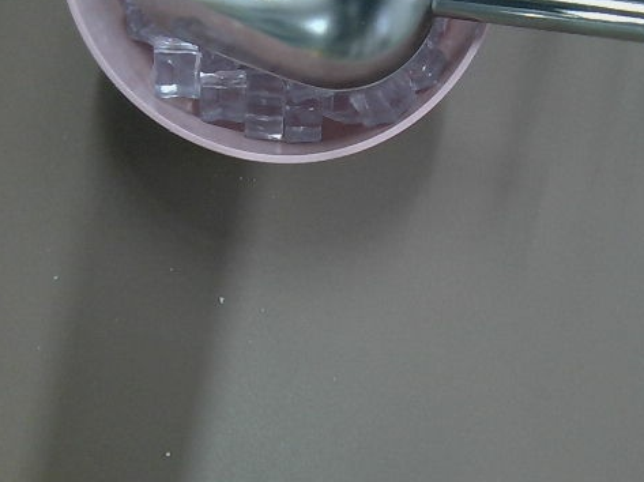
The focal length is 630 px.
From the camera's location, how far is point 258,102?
331 millimetres

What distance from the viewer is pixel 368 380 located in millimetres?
384

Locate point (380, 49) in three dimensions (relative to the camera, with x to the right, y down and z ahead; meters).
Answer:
(0.026, -0.086, 0.282)

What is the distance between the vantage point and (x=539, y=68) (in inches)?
14.89

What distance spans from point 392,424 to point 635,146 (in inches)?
9.01

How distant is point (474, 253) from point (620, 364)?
0.382ft

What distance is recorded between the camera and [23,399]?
1.264 feet

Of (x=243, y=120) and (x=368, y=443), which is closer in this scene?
(x=243, y=120)

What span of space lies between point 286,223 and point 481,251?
0.395 feet

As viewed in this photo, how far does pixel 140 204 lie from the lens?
0.38 meters

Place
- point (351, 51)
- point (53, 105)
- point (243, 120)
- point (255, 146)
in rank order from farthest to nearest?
point (53, 105)
point (243, 120)
point (255, 146)
point (351, 51)

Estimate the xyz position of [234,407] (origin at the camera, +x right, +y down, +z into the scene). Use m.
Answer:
(-0.052, 0.101, 0.385)

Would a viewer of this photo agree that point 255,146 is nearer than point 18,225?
Yes

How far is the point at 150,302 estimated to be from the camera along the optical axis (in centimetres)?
38.3

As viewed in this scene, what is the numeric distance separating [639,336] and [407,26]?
0.25 meters

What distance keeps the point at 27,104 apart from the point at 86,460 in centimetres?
21.3

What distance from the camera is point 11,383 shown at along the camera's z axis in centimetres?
38.5

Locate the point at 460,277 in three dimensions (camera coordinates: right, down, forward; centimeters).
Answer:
(8.5, 2.2, 38.2)

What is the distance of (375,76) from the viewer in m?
0.29

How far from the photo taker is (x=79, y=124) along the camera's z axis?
380 mm

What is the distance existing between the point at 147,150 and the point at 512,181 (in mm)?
221

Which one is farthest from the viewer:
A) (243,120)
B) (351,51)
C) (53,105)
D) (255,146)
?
(53,105)
